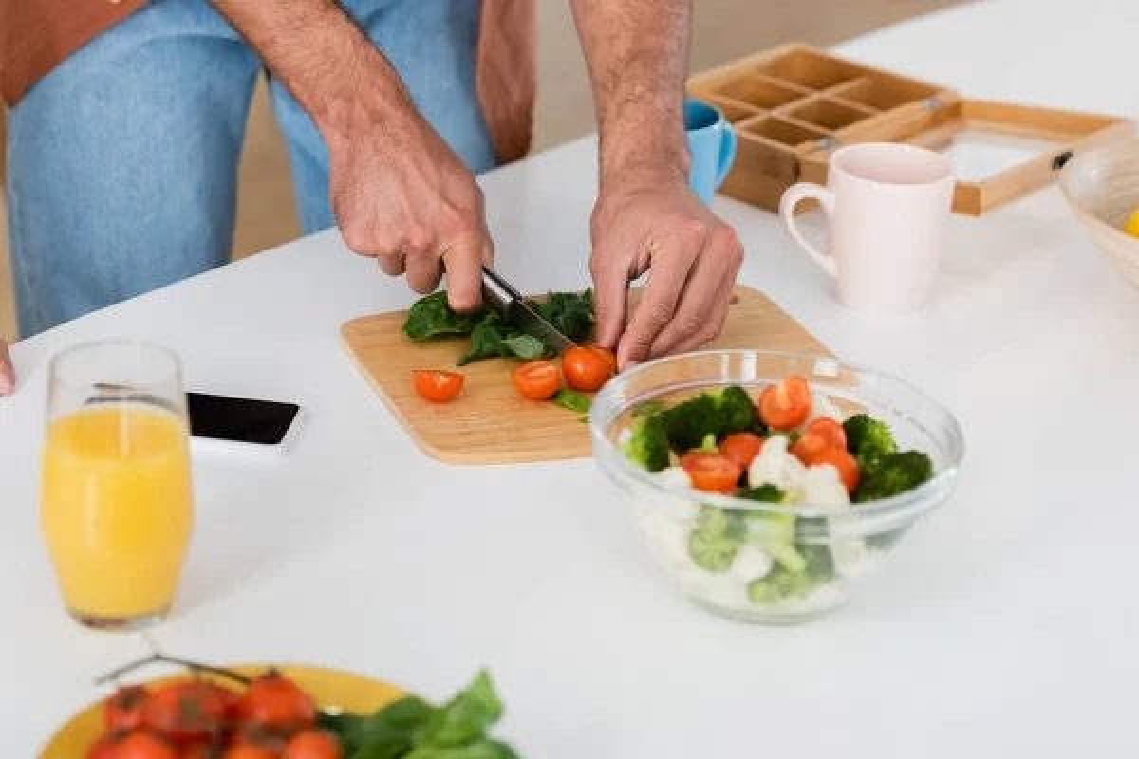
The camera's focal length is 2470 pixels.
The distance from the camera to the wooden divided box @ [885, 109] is 2.09 m.
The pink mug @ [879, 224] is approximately 0.12 m in width.
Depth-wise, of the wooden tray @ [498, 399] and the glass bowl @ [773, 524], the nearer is the glass bowl.
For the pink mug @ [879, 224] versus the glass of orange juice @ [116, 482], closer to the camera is the glass of orange juice.
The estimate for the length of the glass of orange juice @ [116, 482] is 0.15 m.
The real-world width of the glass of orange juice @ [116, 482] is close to 0.08 m.
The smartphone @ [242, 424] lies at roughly 1.55 m from the camera.
